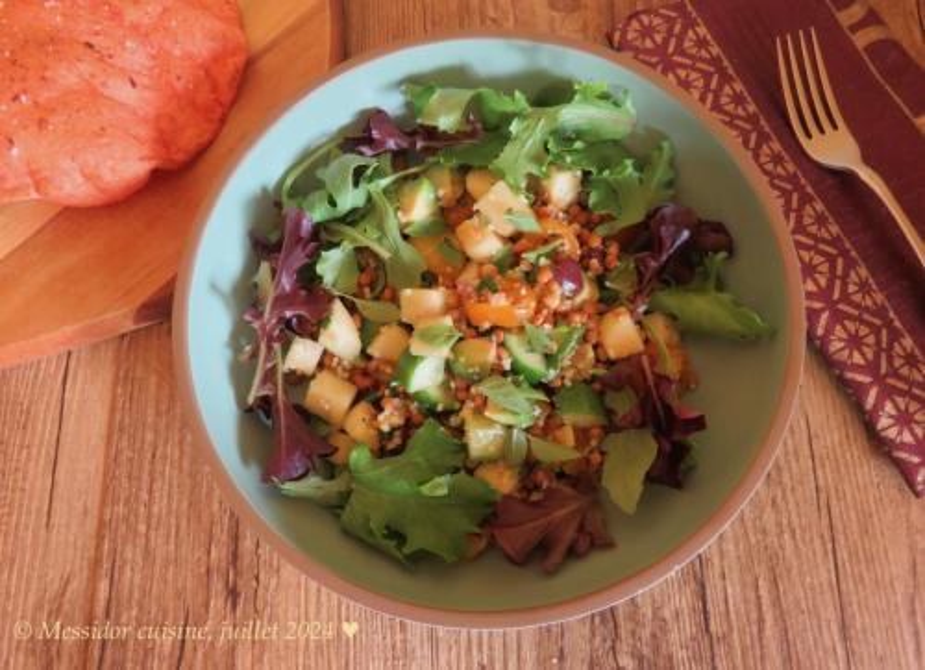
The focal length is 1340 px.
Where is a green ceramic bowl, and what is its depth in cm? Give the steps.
Location: (724, 367)
Endpoints: (174, 317), (796, 367)
Span in pixels = √((796 − 174)² + (367 − 317)²) = 624 px
Real span ≈ 22.1 cm
Depth = focal length × real span ÷ span in pixels = 1340 × 22.1 ÷ 624 = 47.5 cm
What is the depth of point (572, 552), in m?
0.461
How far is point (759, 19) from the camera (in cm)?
56.2
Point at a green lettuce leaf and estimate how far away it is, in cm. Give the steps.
Location: (417, 498)
Endpoints: (348, 502), (496, 496)
Span in pixels = √((496 − 348)² + (502 − 496)²) = 148 px
Real span ≈ 5.1 cm
Depth = focal length × real span ÷ span in pixels = 1340 × 5.1 ÷ 148 = 46.2 cm
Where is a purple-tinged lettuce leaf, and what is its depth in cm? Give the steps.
Location: (287, 298)
Endpoints: (252, 404), (308, 215)
Span in pixels = √((308 − 252)² + (404 − 215)²) = 197 px
Real span ≈ 7.1 cm
Depth = focal length × real span ÷ span in pixels = 1340 × 7.1 ÷ 197 = 48.3 cm
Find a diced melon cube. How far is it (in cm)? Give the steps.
Location: (341, 334)
Endpoints: (333, 300), (346, 359)
Span in pixels = √((346 − 333)² + (359 − 300)²) = 60 px
Real span ≈ 2.2 cm
Depth = focal length × real span ÷ span in pixels = 1340 × 2.2 ÷ 60 = 49.1 cm
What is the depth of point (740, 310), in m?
0.473
